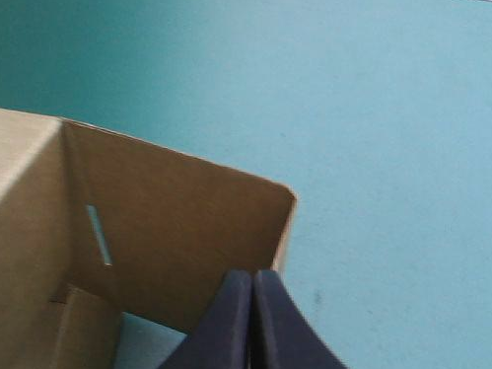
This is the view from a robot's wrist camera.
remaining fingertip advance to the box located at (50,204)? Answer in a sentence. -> The axial distance from the jaws to the box located at (50,204) is 10.0 centimeters.
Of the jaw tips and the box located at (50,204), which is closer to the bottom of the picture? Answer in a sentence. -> The jaw tips are closer to the bottom edge than the box located at (50,204).
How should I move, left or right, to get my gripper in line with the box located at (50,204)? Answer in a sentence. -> The lateral correction needed for the box located at (50,204) is to the left.
